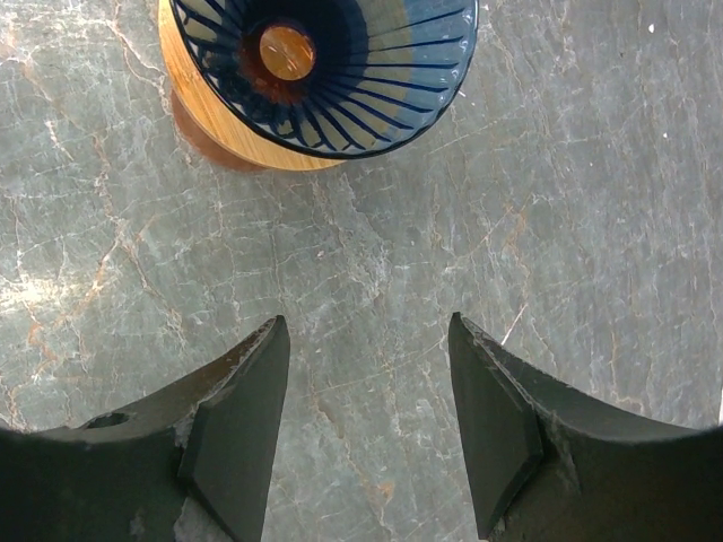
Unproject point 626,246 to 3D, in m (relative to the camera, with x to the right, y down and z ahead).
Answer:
(0.258, -0.024, 0.466)

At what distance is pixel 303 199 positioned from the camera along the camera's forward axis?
34.6 cm

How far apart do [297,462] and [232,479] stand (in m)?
0.310

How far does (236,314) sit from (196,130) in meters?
0.125

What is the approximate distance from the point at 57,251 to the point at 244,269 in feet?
0.367

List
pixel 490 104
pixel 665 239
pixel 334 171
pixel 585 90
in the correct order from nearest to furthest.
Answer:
pixel 334 171, pixel 490 104, pixel 585 90, pixel 665 239

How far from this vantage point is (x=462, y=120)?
380 millimetres

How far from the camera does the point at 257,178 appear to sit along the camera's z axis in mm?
332

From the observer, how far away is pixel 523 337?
0.438 meters

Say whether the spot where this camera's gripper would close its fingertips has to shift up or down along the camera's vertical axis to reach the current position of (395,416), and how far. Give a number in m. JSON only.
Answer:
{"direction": "down", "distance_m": 0.103}

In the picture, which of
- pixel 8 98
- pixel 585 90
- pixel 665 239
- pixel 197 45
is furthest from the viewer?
pixel 665 239

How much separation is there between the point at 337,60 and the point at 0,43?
0.203 m

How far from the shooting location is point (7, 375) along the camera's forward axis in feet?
0.980

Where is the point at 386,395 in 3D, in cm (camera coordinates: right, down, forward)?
(2.1, 10.2, 39.7)

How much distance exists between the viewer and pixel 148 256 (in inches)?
12.44

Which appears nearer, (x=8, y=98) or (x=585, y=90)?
(x=8, y=98)

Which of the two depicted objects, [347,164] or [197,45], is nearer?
[197,45]

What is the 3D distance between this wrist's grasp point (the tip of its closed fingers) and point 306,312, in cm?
21.6

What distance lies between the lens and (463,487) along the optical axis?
1.451 ft

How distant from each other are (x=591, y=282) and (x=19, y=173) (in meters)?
0.455

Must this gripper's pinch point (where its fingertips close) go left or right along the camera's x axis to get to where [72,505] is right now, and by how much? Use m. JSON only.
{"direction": "left", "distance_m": 0.031}

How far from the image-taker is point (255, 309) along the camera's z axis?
0.346m

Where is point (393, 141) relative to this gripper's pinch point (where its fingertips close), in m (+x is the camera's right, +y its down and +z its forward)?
(0.008, -0.059, 0.007)

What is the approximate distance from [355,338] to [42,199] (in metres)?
0.224

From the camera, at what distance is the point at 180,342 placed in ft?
1.088

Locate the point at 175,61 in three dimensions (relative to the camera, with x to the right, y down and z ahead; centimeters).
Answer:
(-6.7, -7.6, 17.7)

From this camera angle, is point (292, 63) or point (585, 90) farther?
point (585, 90)
